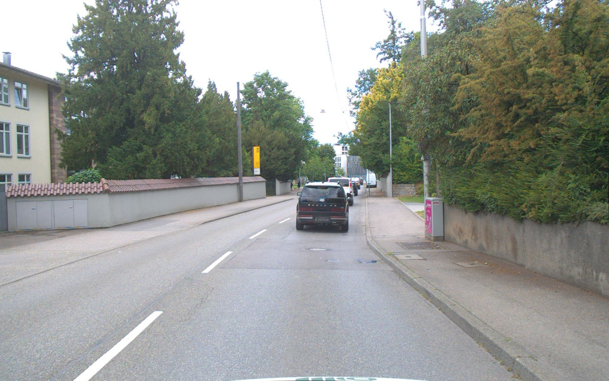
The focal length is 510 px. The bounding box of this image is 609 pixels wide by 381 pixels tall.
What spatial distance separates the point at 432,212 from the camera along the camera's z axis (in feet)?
45.9

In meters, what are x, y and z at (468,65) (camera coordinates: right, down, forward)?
(3.11, -2.28, 10.02)

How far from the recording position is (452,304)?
21.6 feet

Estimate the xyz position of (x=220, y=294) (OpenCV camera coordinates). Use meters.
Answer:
(-1.35, 1.54, 7.72)

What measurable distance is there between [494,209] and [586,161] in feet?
9.76

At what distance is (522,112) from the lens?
28.3 ft

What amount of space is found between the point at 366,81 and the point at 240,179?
19156 mm

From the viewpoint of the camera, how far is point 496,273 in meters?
8.50

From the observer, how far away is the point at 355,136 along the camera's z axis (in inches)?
2045

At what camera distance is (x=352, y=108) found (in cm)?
5520

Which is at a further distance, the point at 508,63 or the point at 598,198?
the point at 508,63

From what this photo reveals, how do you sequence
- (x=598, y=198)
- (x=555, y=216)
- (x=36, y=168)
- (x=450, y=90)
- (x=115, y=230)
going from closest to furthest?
(x=598, y=198) < (x=555, y=216) < (x=450, y=90) < (x=115, y=230) < (x=36, y=168)

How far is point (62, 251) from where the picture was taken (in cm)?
1416

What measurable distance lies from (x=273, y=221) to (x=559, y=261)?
15.7m

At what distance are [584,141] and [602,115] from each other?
397mm

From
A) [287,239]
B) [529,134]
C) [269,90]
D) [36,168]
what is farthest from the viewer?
[269,90]

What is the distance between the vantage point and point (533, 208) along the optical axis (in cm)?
820

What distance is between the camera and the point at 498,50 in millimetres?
8706

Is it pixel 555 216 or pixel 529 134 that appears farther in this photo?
pixel 529 134

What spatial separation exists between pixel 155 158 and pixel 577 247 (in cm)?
2520

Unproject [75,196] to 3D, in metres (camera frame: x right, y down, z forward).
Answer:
(-9.13, 0.35, 19.99)

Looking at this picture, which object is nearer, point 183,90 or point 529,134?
point 529,134

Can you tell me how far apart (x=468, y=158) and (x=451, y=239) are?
104 inches
